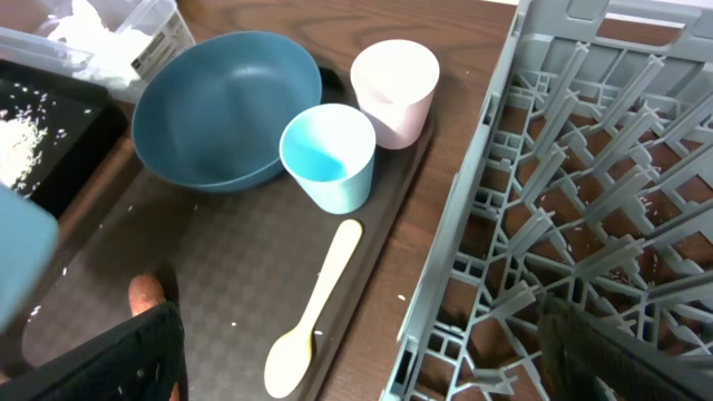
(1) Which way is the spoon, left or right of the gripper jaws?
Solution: It's left for the spoon.
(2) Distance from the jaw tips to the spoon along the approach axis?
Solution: 144 mm ahead.
